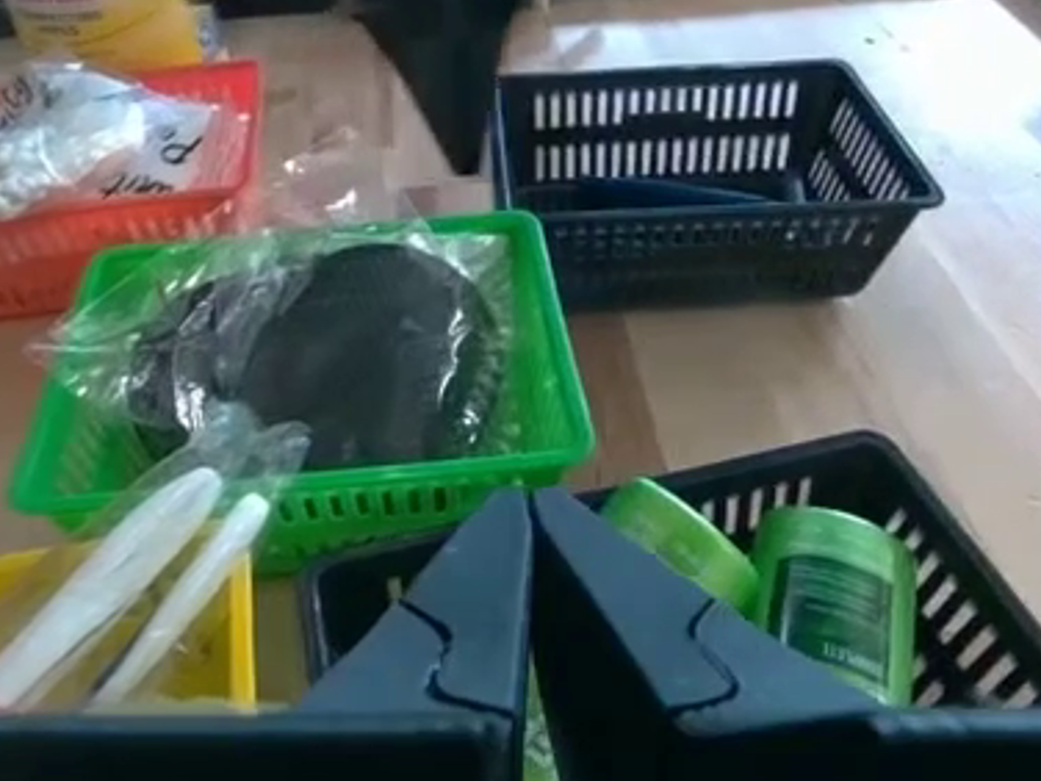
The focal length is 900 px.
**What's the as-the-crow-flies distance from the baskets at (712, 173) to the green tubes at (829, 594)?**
Somewhere around 0.254 m.

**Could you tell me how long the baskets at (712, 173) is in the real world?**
0.177 m end to end.

